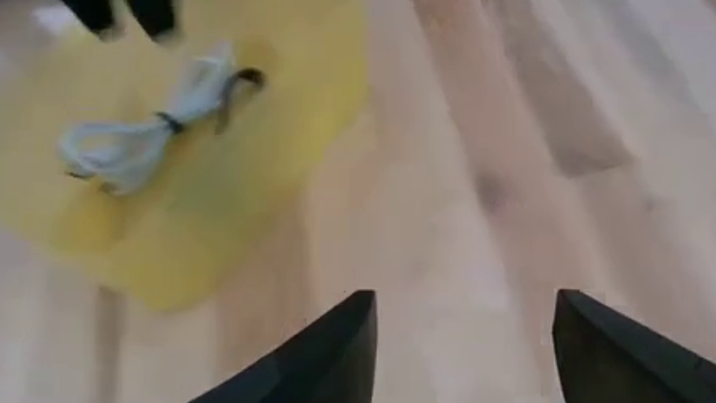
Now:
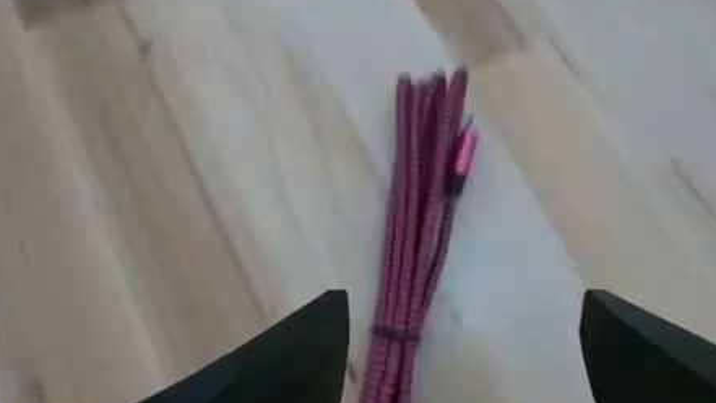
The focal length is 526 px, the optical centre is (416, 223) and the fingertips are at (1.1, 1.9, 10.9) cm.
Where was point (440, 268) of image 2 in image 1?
out of view
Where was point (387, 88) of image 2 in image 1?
out of view
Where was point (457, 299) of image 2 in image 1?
out of view
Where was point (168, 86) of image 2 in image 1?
[671, 235]
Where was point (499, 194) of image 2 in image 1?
out of view
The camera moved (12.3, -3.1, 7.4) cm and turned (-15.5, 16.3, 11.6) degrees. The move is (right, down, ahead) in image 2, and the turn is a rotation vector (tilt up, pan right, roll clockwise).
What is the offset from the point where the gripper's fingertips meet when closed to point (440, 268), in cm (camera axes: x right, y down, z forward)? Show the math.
In image 1: out of view, so can't triangulate
Depth by eye ≈ 16.4 cm
Right of the camera = (x - centre x) * depth / focal length = (440 - 416) * 16.4 / 526 = 0.7 cm
Down from the camera = (y - centre y) * depth / focal length = (268 - 223) * 16.4 / 526 = 1.4 cm
From the fingertips = (right, down, depth) - fingertips = (0.7, 1.4, 16.4) - (1.1, 1.9, 10.9) = (-0.4, -0.5, 5.5) cm
Would closing now pinch that exact spot? no
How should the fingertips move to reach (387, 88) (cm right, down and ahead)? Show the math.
In image 1: out of view, so can't triangulate
Depth by eye ≈ 18.4 cm
Right of the camera = (x - centre x) * depth / focal length = (387 - 416) * 18.4 / 526 = -1.0 cm
Down from the camera = (y - centre y) * depth / focal length = (88 - 223) * 18.4 / 526 = -4.7 cm
From the fingertips = (right, down, depth) - fingertips = (-1.0, -4.7, 18.4) - (1.1, 1.9, 10.9) = (-2.1, -6.6, 7.5) cm
Would closing now pinch that exact spot? no
